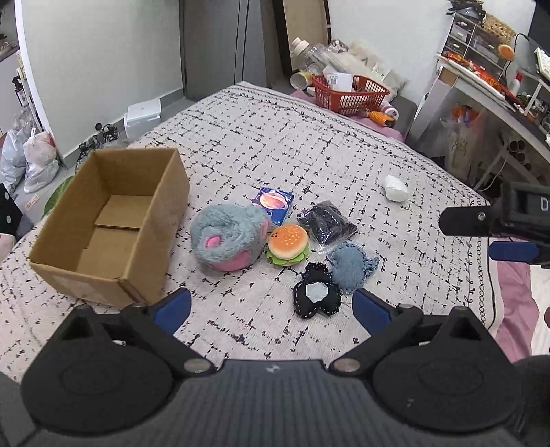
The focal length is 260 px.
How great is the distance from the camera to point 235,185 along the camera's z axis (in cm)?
40.6

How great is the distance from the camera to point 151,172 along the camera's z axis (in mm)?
337

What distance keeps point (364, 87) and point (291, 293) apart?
67.9cm

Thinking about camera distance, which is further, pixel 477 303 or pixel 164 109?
pixel 164 109

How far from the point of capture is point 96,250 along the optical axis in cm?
30.7

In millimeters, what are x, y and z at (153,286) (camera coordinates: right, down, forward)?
(-128, 62, 248)

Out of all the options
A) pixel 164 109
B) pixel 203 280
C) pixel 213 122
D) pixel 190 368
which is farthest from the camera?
pixel 164 109

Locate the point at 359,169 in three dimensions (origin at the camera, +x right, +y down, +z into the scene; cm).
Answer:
(16.4, -11.4, 45.8)

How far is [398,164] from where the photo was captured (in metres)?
0.468

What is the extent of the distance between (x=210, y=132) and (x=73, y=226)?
31.9 centimetres

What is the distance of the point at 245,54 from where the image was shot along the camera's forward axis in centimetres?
108.8

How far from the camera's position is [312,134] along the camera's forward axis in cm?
50.0

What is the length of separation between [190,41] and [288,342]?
64.34 inches

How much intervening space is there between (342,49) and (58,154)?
1.454 m

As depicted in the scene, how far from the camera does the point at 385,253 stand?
336 mm

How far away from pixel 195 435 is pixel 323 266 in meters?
0.278

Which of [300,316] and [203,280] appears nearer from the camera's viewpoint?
[300,316]

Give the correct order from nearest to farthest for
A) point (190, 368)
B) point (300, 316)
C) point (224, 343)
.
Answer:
1. point (190, 368)
2. point (224, 343)
3. point (300, 316)

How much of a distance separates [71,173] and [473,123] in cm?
176.0

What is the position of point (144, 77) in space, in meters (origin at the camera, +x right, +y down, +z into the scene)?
(-0.745, -0.879, 1.160)

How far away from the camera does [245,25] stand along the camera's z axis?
37.79 inches

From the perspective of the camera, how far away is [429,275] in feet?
1.053

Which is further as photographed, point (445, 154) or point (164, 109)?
point (164, 109)
